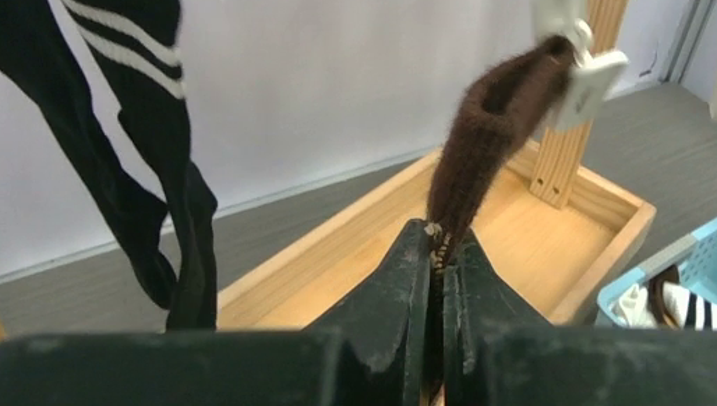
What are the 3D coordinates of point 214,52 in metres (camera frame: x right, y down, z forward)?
(-0.134, -0.143, 0.584)

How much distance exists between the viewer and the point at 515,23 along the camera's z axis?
724 millimetres

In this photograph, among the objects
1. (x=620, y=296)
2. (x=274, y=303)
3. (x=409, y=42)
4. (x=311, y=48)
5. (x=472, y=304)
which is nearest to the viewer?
(x=472, y=304)

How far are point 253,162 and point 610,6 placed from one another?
405 mm

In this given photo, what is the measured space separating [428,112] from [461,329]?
689 millimetres

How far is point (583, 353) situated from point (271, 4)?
58.6 centimetres

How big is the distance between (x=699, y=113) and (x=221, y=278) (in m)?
0.71

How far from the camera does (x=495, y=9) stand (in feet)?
2.28

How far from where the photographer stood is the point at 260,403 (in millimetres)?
33

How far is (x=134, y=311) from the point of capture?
591 millimetres

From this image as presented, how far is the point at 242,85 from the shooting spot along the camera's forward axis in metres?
0.62

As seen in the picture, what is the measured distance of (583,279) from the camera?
54.6cm

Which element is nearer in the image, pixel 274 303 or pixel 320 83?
pixel 274 303

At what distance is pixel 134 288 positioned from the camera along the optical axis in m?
0.61

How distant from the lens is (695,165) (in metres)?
0.75

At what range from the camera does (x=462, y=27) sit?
2.269 ft

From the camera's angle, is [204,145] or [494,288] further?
[204,145]

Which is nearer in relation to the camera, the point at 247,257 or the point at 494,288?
the point at 494,288

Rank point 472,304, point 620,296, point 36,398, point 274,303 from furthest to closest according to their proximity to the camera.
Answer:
point 274,303, point 620,296, point 472,304, point 36,398

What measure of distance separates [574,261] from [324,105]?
32.1 cm

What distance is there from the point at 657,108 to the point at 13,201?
81.7 cm

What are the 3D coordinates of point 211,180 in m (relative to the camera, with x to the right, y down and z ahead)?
(-0.155, -0.025, 0.674)

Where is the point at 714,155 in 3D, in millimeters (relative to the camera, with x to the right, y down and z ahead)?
(490, -64, 767)
